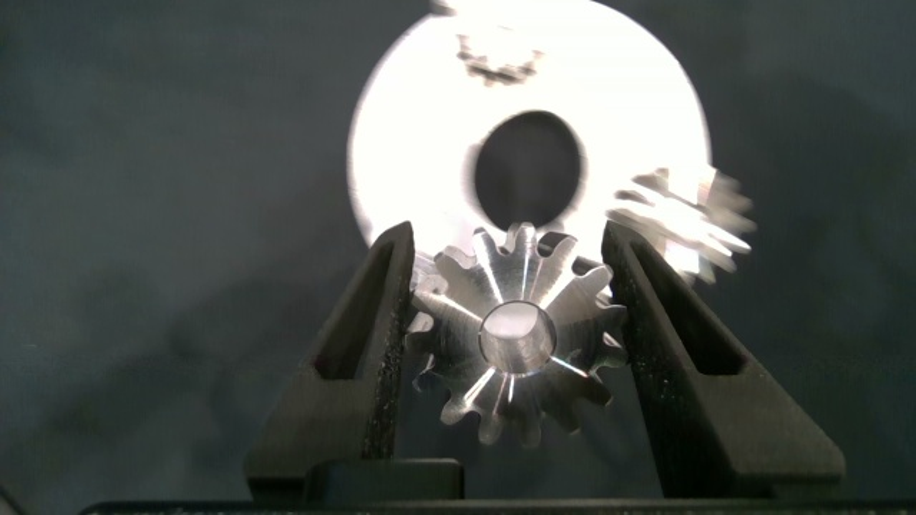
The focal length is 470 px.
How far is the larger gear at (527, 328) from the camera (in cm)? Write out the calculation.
Real span: about 4.3 cm
Endpoints: (425, 368), (608, 298)
Span in the image = sqrt((608 - 425)^2 + (368 - 298)^2) = 196 px
Distance = focal length * real span / span in the image = 470 * 4.3 / 196 = 10.3 cm
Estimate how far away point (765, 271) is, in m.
0.20
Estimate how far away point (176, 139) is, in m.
0.19
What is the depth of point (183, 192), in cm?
19.3
